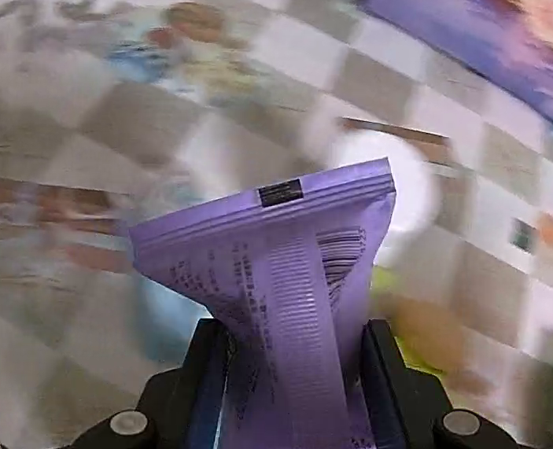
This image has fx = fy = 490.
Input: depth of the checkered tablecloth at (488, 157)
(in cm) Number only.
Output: 36.3
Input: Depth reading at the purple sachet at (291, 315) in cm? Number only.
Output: 9.6
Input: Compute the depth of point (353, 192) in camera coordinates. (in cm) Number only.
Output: 9.4
